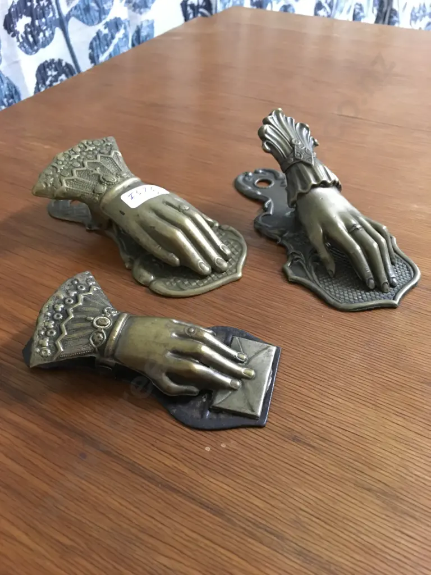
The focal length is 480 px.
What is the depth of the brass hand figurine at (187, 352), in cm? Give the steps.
Edges: (38, 313), (270, 400)
Actual span ≈ 10.1 cm
Span in pixels = √((270 − 38)² + (400 − 313)²) = 248 px
Distance = focal length × actual span ÷ span in pixels = 480 × 10.1 ÷ 248 = 19.5 cm
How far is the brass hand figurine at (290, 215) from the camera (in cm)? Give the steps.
Edges: (258, 130), (396, 307)
Actual span ≈ 12.2 cm
Span in pixels = √((396 − 258)² + (307 − 130)²) = 224 px
Distance = focal length × actual span ÷ span in pixels = 480 × 12.2 ÷ 224 = 26.1 cm
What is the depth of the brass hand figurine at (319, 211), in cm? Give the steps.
Edges: (261, 123), (389, 290)
Actual span ≈ 11.2 cm
Span in pixels = √((389 − 261)² + (290 − 123)²) = 210 px
Distance = focal length × actual span ÷ span in pixels = 480 × 11.2 ÷ 210 = 25.6 cm
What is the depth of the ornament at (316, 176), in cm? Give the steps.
Edges: (258, 130), (396, 306)
Actual span ≈ 12.2 cm
Span in pixels = √((396 − 258)² + (306 − 130)²) = 224 px
Distance = focal length × actual span ÷ span in pixels = 480 × 12.2 ÷ 224 = 26.1 cm
